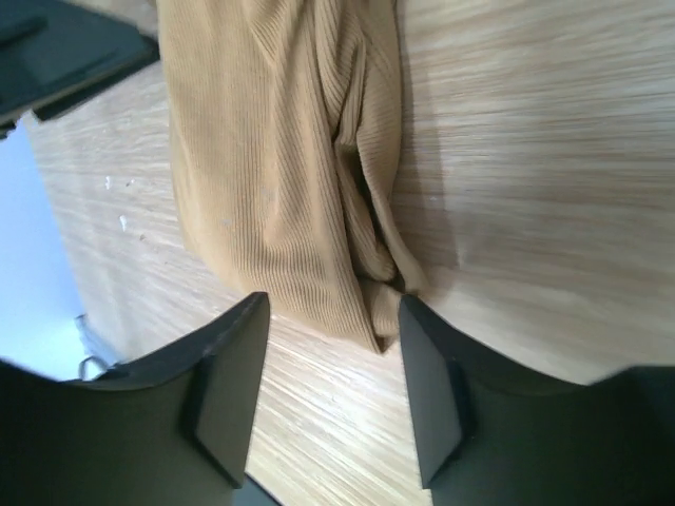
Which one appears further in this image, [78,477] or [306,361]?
[306,361]

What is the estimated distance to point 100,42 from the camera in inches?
6.67

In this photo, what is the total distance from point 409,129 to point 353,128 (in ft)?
0.077

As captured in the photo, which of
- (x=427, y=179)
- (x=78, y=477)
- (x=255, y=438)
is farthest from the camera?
(x=255, y=438)

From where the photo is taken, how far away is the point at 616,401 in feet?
0.123

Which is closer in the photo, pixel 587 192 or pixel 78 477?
pixel 78 477

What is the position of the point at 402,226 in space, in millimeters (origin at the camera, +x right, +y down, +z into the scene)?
(25, -11, 166)

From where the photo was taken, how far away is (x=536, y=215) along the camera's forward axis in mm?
127

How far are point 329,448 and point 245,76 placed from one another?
0.218 meters

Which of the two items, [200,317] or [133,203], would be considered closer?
[200,317]

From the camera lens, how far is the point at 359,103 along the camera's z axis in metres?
0.137

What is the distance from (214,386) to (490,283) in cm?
10.1

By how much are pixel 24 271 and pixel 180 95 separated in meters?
0.713

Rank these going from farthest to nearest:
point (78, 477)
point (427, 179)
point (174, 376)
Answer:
point (427, 179), point (174, 376), point (78, 477)

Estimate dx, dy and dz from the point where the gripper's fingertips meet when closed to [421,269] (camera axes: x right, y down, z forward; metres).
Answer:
(0.035, -0.011, 0.013)

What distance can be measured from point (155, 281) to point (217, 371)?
0.346 metres

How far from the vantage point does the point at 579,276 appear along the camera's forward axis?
0.123m

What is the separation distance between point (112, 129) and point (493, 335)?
358 mm

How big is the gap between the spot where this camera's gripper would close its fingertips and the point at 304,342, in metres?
0.101

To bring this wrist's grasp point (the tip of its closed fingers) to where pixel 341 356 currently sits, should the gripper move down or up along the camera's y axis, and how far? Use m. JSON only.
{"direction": "down", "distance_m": 0.038}

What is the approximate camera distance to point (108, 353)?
664mm

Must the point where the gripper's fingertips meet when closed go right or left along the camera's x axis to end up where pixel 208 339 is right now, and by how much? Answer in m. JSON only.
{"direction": "left", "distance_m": 0.028}

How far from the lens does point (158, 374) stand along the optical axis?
73 mm

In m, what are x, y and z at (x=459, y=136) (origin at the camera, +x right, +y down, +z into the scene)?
(0.040, -0.039, 0.137)

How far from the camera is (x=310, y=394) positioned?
25.5cm

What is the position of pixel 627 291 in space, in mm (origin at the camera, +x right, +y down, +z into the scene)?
(81, 11, 115)

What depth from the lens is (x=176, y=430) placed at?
65 mm
